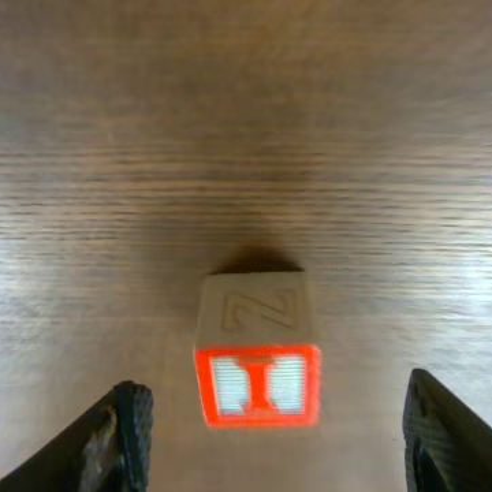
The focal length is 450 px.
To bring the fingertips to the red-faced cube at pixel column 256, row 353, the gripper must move one millimetre left, two millimetres up and fourteen millimetres forward.
